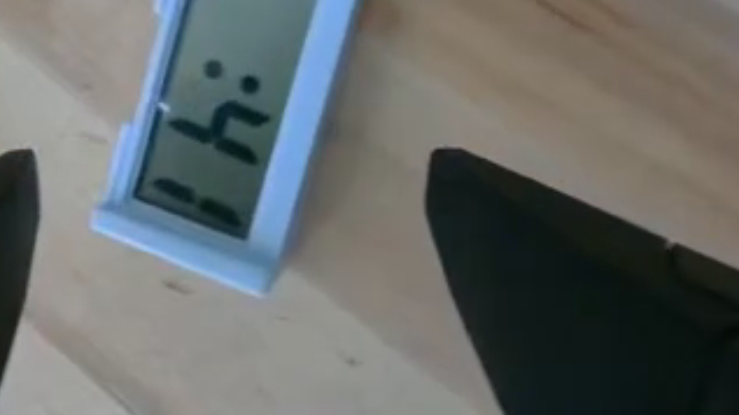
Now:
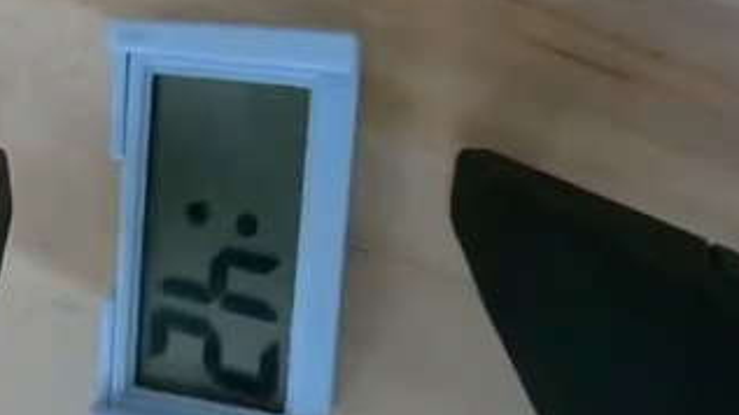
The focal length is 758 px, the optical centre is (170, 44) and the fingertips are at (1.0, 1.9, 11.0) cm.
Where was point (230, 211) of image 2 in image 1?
[238, 72]
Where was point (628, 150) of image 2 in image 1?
[571, 86]
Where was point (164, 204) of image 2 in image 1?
[187, 57]
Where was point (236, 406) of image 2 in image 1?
[210, 228]
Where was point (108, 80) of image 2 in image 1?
out of view
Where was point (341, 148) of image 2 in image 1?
[335, 33]
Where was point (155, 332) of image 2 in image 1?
[158, 157]
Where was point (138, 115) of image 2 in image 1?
out of view
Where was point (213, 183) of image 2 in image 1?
[230, 46]
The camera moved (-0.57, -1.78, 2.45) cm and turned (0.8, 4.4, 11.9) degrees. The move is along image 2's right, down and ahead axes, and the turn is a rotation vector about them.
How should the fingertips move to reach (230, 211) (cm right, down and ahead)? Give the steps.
In image 1: (238, 72)
Lens distortion: small
With the camera's turn undone = (238, 72) rotated by (-0.8, -4.4, -11.9) degrees = (185, 74)
Disparity in y = 74 − 211 = -137 px
Pixels from centre = 74 − 44 = 30 px
Depth = (focal length × move down − pixels from centre × move ahead) ÷ disparity = (758 × (-1.78) − 30 × 2.45) ÷ (-137) = (-1349.24 − 73.5) ÷ (-137) = -1422.74 ÷ (-137) = 10.4 cm
Right of the camera = (x − centre x) × depth ÷ focal length = (230 − 170) × 10.4 ÷ 758 = 0.8 cm
Down from the camera = (y − centre y) × depth ÷ focal length = (211 − 44) × 10.4 ÷ 758 = 2.3 cm
From the fingertips = (right, down, depth) − fingertips = (0.8, 2.3, 10.4) − (1.0, 1.9, 11.0) = (-0.2, 0.4, -0.6) cm
Between the fingers? yes
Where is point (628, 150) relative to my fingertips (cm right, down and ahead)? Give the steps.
In image 1: (571, 86)
Lens distortion: small
With the camera's turn undone = (571, 86) rotated by (-0.8, -4.4, -11.9) degrees = (501, 20)
Disparity in y = 20 − 150 = -130 px
Pixels from centre = 20 − 44 = -24 px
Depth = (focal length × move down − pixels from centre × move ahead) ÷ disparity = (758 × (-1.78) − (-24) × 2.45) ÷ (-130) = (-1349.24 − (-58.8)) ÷ (-130) = -1290.44 ÷ (-130) = 9.9 cm
Right of the camera = (x − centre x) × depth ÷ focal length = (628 − 170) × 9.9 ÷ 758 = 6.0 cm
Down from the camera = (y − centre y) × depth ÷ focal length = (150 − 44) × 9.9 ÷ 758 = 1.4 cm
From the fingertips = (right, down, depth) − fingertips = (6.0, 1.4, 9.9) − (1.0, 1.9, 11.0) = (5.0, -0.5, -1.1) cm
Between the fingers? no
